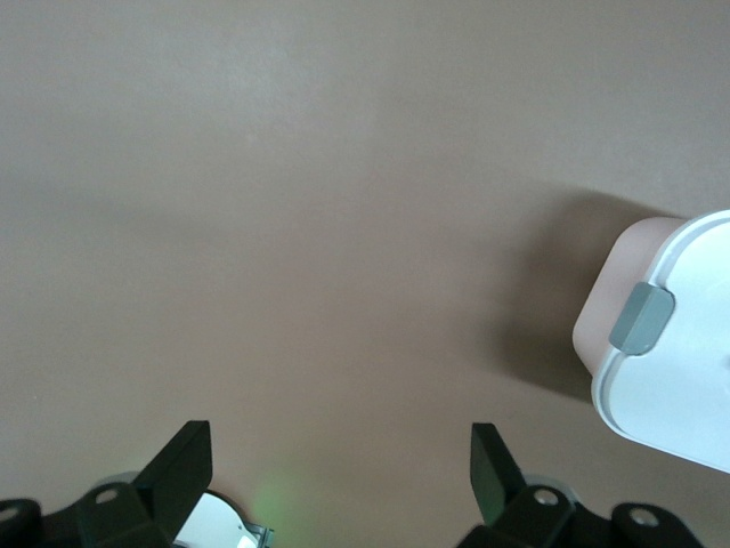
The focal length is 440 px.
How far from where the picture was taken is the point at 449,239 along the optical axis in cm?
54.7

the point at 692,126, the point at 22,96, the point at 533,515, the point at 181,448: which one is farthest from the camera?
the point at 22,96

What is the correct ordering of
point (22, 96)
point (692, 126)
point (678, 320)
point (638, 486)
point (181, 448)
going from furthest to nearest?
point (638, 486) > point (22, 96) > point (692, 126) > point (678, 320) > point (181, 448)

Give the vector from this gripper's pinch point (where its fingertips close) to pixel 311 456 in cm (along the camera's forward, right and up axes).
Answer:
(47.8, -7.2, -19.6)

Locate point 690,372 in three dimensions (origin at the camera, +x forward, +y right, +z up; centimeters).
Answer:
(41.2, 30.3, -8.8)

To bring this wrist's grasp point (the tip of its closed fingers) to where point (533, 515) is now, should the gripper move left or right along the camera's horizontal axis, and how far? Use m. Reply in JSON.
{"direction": "right", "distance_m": 0.047}

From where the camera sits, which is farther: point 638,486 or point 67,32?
point 638,486

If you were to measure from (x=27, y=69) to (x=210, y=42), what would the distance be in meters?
0.23

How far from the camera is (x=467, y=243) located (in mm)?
546

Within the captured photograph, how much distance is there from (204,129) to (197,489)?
1.584 ft

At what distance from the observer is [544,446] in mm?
614

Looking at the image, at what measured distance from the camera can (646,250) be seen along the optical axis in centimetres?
43.3

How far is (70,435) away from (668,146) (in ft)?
2.95

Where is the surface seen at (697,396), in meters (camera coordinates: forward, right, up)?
(0.419, 0.315, -0.113)

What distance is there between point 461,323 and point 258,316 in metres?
0.27

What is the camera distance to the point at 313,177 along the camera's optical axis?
537 mm

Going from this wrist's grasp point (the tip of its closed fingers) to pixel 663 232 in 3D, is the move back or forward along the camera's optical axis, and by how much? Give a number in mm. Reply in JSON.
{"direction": "forward", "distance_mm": 255}

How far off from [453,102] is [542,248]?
20.5 centimetres

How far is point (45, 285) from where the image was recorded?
1.966 ft

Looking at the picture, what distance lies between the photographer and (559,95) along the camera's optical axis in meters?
0.49

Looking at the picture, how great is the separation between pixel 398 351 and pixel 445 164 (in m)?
0.25

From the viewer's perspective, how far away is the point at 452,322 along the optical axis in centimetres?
57.5

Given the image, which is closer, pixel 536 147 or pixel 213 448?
pixel 536 147

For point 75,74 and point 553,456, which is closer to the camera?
point 75,74

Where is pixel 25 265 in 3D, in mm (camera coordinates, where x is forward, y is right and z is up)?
(593, -464, 18)

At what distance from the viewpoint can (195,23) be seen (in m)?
0.50

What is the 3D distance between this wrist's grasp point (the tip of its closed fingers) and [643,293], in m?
0.35
